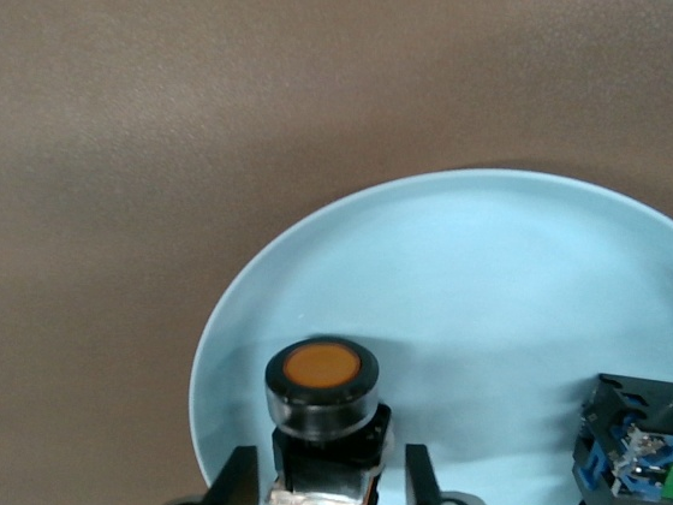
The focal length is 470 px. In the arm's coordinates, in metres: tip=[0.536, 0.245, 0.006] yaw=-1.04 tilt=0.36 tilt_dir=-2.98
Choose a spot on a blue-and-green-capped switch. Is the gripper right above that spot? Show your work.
Blue-and-green-capped switch: at (659, 468)
Going straight down, the gripper lands at: (332, 470)
Gap right in the image ≈ 0.098 m
Gap up in the image ≈ 0.023 m
Image right, in the arm's axes = (cos(yaw), sin(yaw)) = (cos(-1.04), sin(-1.04)) = (0.506, -0.862)
Image up, in the arm's axes = (-sin(yaw), cos(yaw)) = (0.862, 0.506)
Move = gap right × image right + gap up × image up = 0.098 × (0.506, -0.862) + 0.023 × (0.862, 0.506) = (0.069, -0.073) m
Target = tip + move = (0.536, 0.245) + (0.069, -0.073) = (0.605, 0.172) m
Distance to move = √(0.069² + (-0.073)²) = 0.100 m
Lined up (within 0.02 m)? 0.100 ≥ 0.02, so no
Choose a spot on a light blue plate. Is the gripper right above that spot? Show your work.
Light blue plate: at (489, 302)
Going straight down, the gripper lands at: (332, 470)
Gap right in the image ≈ 0.050 m
Gap up in the image ≈ 0.061 m
Image right, in the arm's axes = (cos(yaw), sin(yaw)) = (cos(-1.04), sin(-1.04)) = (0.506, -0.862)
Image up, in the arm's axes = (-sin(yaw), cos(yaw)) = (0.862, 0.506)
Move = gap right × image right + gap up × image up = 0.050 × (0.506, -0.862) + 0.061 × (0.862, 0.506) = (0.078, -0.012) m
Target = tip + move = (0.536, 0.245) + (0.078, -0.012) = (0.614, 0.233) m
Distance to move = √(0.078² + (-0.012)²) = 0.079 m
Lined up (within 0.02 m)? 0.079 ≥ 0.02, so no
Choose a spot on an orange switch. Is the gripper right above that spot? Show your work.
Orange switch: at (321, 446)
Going straight down, the gripper lands at: (332, 470)
Gap right in the image ≈ 0.000 m
Gap up in the image ≈ 0.022 m
Image right, in the arm's axes = (cos(yaw), sin(yaw)) = (cos(-1.04), sin(-1.04)) = (0.506, -0.862)
Image up, in the arm's axes = (-sin(yaw), cos(yaw)) = (0.862, 0.506)
Move = gap right × image right + gap up × image up = 0.000 × (0.506, -0.862) + 0.022 × (0.862, 0.506) = (0.019, 0.011) m
Target = tip + move = (0.536, 0.245) + (0.019, 0.011) = (0.555, 0.256) m
Distance to move = √(0.019² + 0.011²) = 0.022 m
Lined up (within 0.02 m)? 0.022 ≥ 0.02, so no
